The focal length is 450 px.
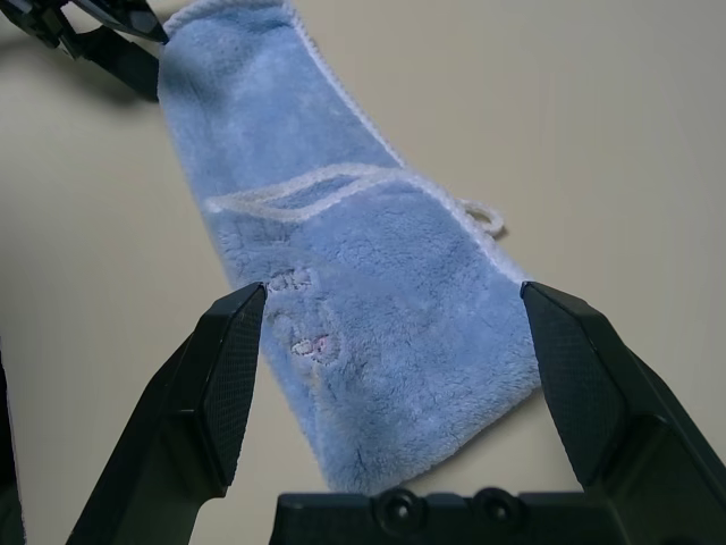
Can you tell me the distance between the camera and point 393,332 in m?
0.228

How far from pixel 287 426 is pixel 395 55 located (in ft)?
0.831

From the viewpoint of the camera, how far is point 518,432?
0.213 m

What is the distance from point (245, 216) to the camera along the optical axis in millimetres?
261

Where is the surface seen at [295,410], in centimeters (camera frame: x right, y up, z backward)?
(-3.1, -7.0, -22.6)

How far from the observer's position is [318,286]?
0.789 ft

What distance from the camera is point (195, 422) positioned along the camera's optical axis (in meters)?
0.079

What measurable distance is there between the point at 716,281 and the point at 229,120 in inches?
11.67

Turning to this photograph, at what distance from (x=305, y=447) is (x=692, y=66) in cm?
32.3

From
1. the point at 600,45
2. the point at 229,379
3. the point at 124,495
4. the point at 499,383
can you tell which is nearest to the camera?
the point at 124,495

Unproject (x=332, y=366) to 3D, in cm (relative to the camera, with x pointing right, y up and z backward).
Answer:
(-1.2, -4.7, -22.3)

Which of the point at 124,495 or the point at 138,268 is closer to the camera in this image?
the point at 124,495

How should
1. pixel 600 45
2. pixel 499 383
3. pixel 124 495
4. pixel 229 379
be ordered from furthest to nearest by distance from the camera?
pixel 600 45, pixel 499 383, pixel 229 379, pixel 124 495

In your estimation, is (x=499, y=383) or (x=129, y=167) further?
(x=129, y=167)

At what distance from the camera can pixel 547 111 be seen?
277mm

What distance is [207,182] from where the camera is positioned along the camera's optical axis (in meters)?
0.279

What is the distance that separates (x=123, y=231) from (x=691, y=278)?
1.051ft

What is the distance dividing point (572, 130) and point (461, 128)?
0.066 metres

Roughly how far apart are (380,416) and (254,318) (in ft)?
0.386

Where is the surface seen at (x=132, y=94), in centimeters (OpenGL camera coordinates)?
(-16.1, 12.7, -31.7)

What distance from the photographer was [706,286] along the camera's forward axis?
0.223 m

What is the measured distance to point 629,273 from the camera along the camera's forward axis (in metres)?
0.231

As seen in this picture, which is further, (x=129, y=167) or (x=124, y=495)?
(x=129, y=167)
